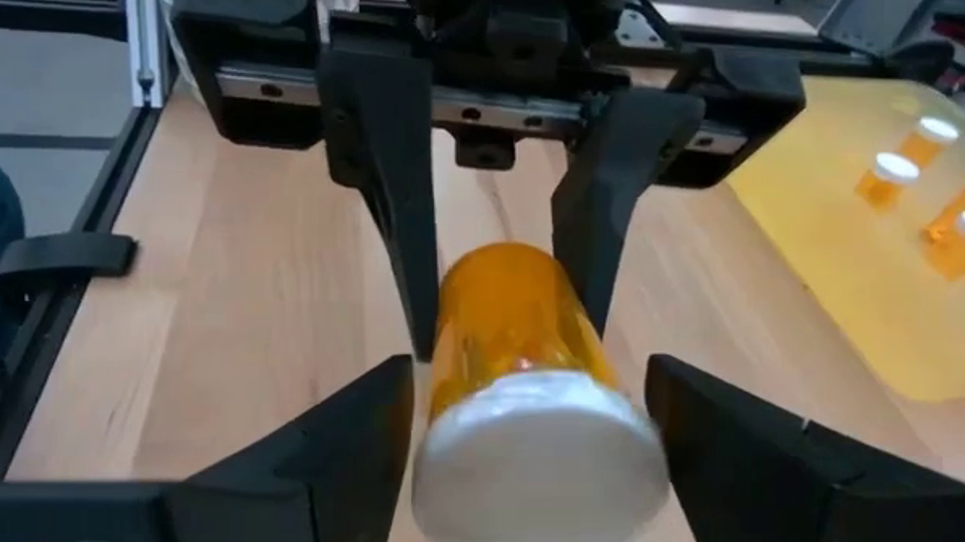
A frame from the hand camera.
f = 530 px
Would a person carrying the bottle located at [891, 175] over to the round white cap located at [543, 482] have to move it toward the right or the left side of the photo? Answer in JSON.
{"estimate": "left"}
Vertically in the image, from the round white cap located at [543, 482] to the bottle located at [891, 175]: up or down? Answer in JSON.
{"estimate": "up"}
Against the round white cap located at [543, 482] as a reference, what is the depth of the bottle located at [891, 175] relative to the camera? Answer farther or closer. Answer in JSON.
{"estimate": "farther"}
